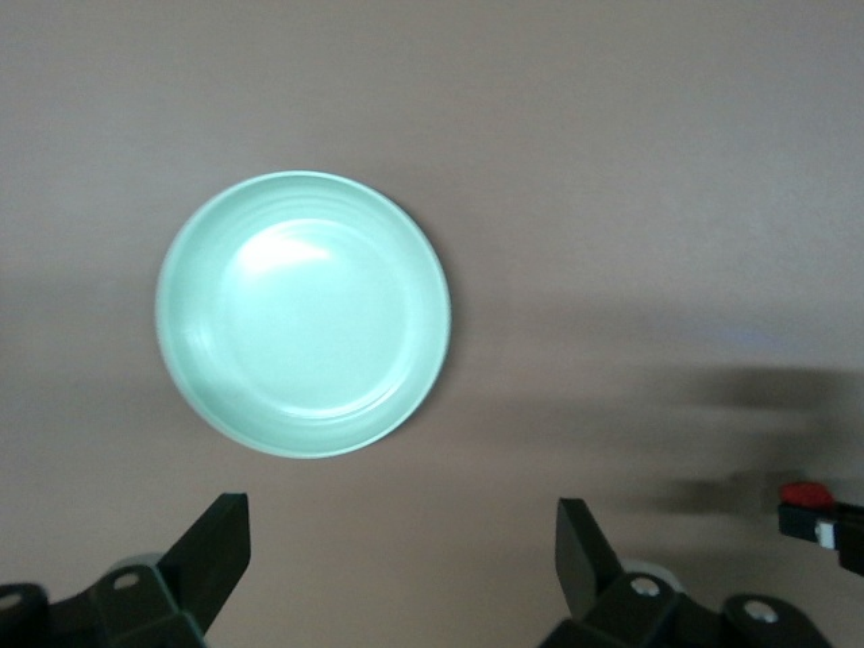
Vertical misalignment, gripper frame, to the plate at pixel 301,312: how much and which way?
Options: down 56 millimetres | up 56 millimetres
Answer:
up 56 millimetres
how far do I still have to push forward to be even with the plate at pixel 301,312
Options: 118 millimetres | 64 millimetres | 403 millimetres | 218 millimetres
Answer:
218 millimetres
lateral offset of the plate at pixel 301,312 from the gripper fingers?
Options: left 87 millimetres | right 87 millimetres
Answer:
left 87 millimetres
